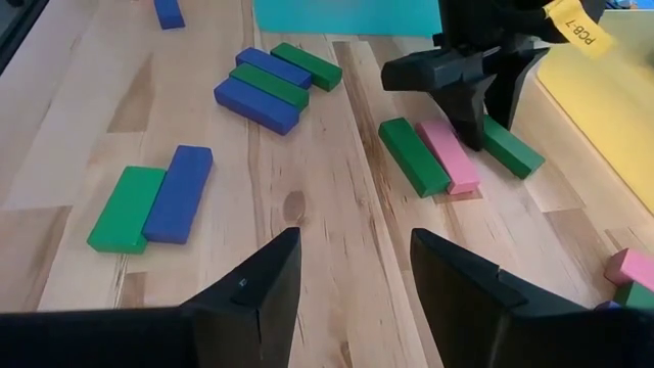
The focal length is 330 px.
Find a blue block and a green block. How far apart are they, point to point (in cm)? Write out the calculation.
Blue block: pixel (167, 229), depth ≈ 21.1 cm
Green block: pixel (117, 236), depth ≈ 20.5 cm
Difference across the image ≈ 2.9 cm
Depth difference = 21.1 - 20.5 = 0.6 cm
Total distance = √(difference across the image² + depth difference²) = √(2.9² + 0.6²) = 3.0 cm
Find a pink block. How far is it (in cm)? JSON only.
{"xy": [434, 131], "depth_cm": 28.9}
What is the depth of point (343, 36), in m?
0.393
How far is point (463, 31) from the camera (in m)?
0.256
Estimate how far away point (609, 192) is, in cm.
28.6
